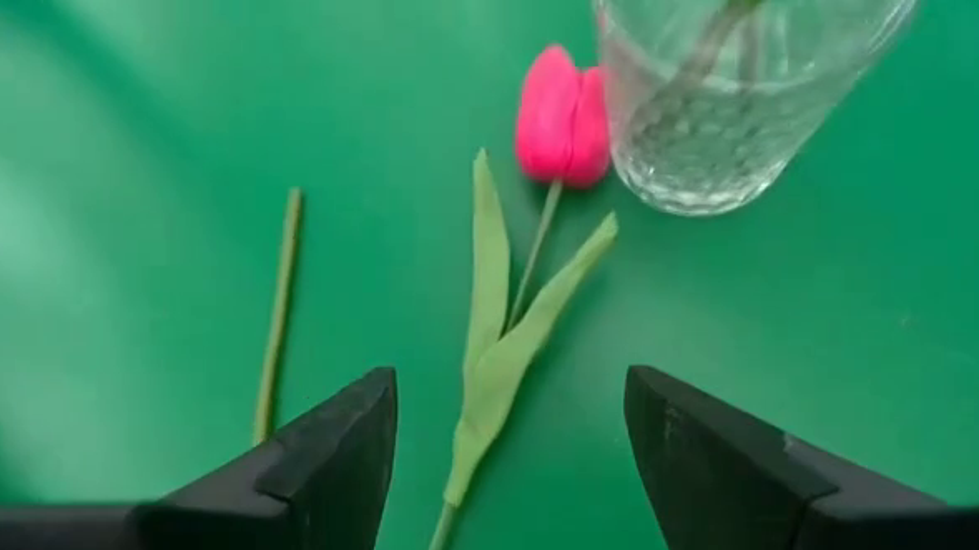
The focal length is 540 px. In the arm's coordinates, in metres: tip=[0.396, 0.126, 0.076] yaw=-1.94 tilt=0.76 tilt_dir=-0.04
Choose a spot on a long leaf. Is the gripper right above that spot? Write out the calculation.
Long leaf: at (492, 379)
Going straight down, the gripper lands at: (566, 429)
Error right in the image ≈ -0.020 m
Error up in the image ≈ 0.014 m
Image right, in the arm's axes = (cos(yaw), sin(yaw)) = (cos(-1.94), sin(-1.94)) = (-0.361, -0.933)
Image up, in the arm's axes = (-sin(yaw), cos(yaw)) = (0.933, -0.361)
Move = error right · image right + error up · image up = -0.020 · (-0.361, -0.933) + 0.014 · (0.933, -0.361) = (0.020, 0.014) m
New position = tip + move = (0.396, 0.126) + (0.020, 0.014) = (0.416, 0.140) m
Distance to move = √(0.020² + 0.014²) = 0.024 m
Lined up (within 0.02 m)? 0.024 ≥ 0.02, so no
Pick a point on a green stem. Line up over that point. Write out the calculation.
Green stem: at (441, 537)
Going straight down, the gripper lands at: (566, 429)
Error right in the image ≈ -0.043 m
Error up in the image ≈ -0.034 m
Image right, in the arm's axes = (cos(yaw), sin(yaw)) = (cos(-1.94), sin(-1.94)) = (-0.361, -0.933)
Image up, in the arm's axes = (-sin(yaw), cos(yaw)) = (0.933, -0.361)
Move = error right · image right + error up · image up = -0.043 · (-0.361, -0.933) + (-0.034) · (0.933, -0.361) = (-0.016, 0.052) m
New position = tip + move = (0.396, 0.126) + (-0.016, 0.052) = (0.380, 0.178) m
Distance to move = √((-0.016)² + 0.052²) = 0.054 m
Lined up before moving (within 0.02 m)? 0.054 ≥ 0.02, so no
